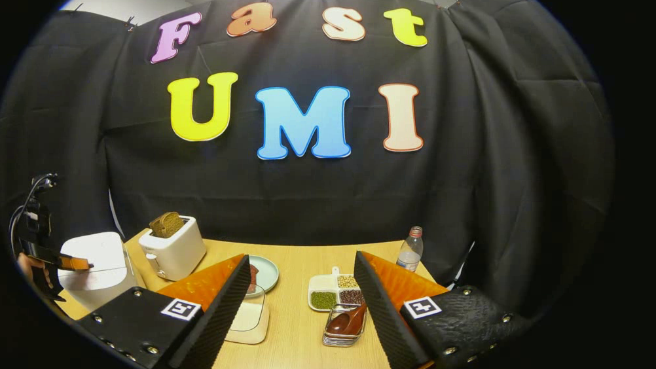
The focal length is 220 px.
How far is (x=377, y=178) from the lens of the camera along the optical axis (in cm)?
78.3

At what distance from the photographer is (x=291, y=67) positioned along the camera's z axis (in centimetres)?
66.0

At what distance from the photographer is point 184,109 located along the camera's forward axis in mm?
628

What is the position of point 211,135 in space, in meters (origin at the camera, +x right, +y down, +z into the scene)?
(-0.425, -0.199, 0.671)

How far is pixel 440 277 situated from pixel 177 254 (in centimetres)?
104.2

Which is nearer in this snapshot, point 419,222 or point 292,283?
point 292,283

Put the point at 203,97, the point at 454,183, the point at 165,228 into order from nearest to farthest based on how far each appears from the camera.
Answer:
the point at 165,228 → the point at 203,97 → the point at 454,183

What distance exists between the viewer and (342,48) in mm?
665

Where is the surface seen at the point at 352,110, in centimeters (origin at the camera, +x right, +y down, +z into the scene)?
(9.5, -30.3, 72.2)

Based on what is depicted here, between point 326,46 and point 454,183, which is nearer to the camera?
point 326,46

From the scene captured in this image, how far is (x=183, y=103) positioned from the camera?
621mm

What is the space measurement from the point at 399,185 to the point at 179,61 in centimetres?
109.3

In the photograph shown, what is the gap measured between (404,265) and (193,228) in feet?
1.961

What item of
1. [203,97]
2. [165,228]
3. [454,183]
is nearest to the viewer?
[165,228]

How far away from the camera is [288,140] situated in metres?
0.722

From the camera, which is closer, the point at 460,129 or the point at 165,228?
the point at 165,228

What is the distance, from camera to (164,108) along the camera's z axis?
613mm

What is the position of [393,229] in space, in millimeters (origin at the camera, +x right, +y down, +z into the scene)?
(277, 217, 836)

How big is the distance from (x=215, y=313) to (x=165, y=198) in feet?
2.934

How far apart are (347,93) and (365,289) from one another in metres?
0.741

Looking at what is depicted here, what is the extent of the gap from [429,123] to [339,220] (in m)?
0.569

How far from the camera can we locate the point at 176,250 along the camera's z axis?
0.427m

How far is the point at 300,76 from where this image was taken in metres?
0.673
